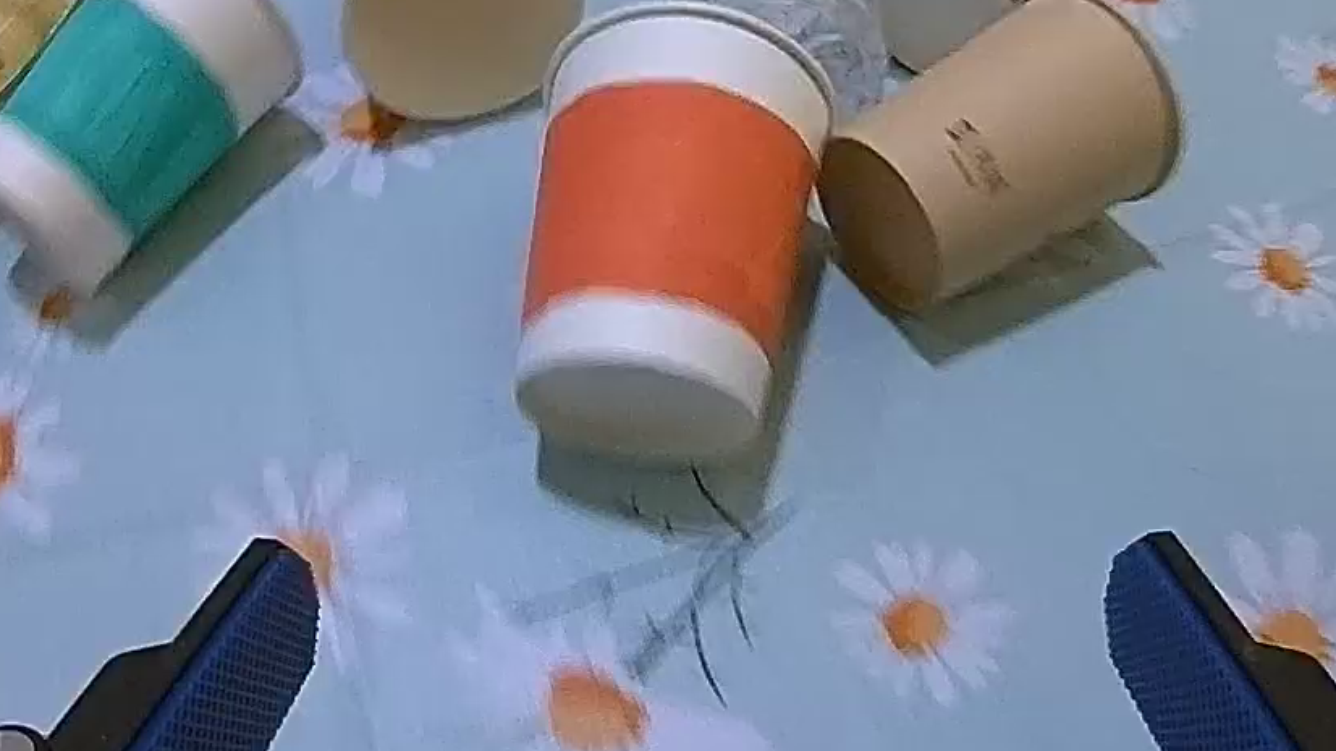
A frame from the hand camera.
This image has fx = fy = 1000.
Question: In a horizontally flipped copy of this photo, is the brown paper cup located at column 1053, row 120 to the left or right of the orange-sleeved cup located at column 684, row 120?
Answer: Left

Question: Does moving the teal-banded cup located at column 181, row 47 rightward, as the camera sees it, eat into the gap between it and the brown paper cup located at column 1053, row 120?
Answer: Yes

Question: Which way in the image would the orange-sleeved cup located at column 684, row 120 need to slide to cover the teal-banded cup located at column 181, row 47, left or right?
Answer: Left

